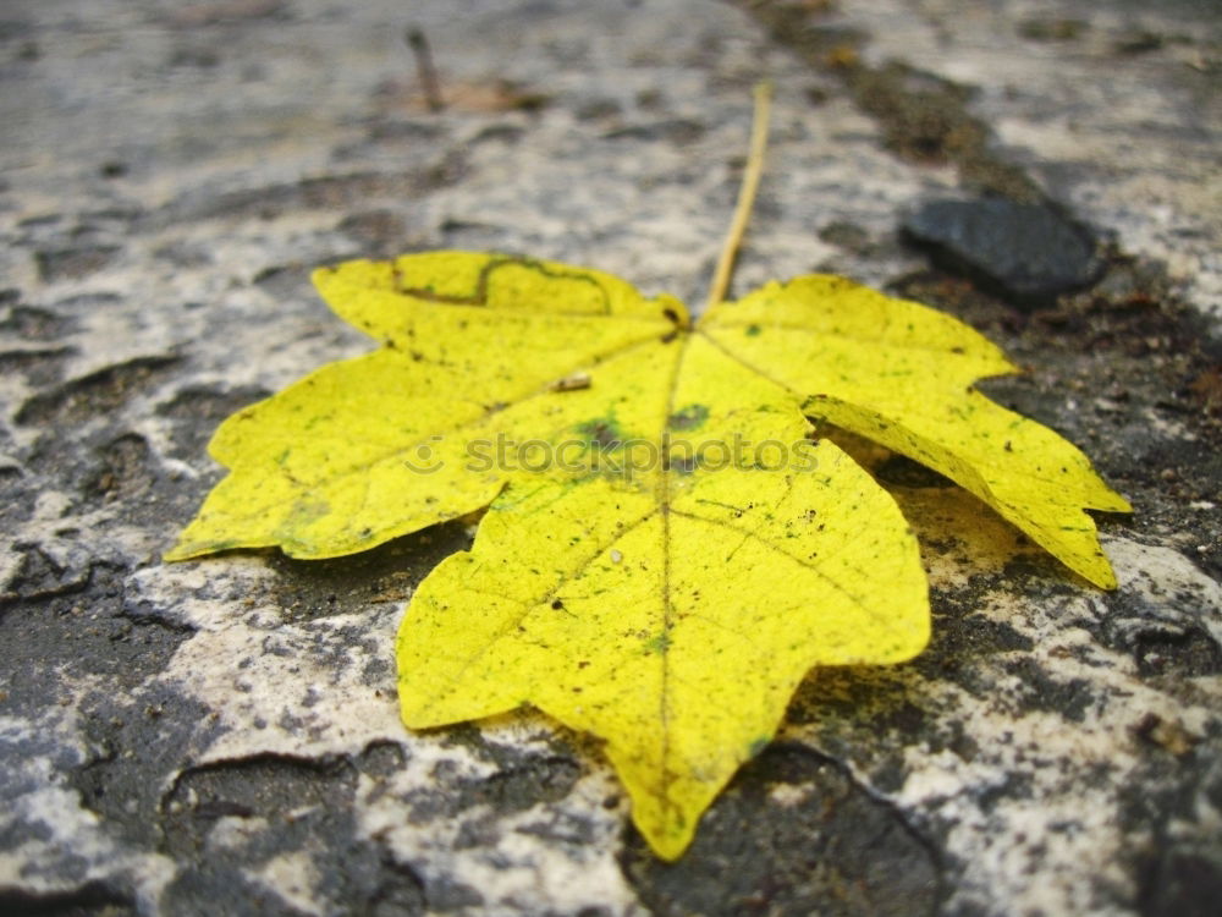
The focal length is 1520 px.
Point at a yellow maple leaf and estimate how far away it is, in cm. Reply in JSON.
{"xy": [637, 494], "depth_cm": 10.8}
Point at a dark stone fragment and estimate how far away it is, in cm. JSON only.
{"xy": [1006, 247], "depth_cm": 14.3}
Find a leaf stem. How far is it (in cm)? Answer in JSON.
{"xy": [743, 195], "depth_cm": 15.7}
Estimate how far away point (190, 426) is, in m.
0.13
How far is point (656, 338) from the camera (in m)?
0.12
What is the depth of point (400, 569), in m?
0.11
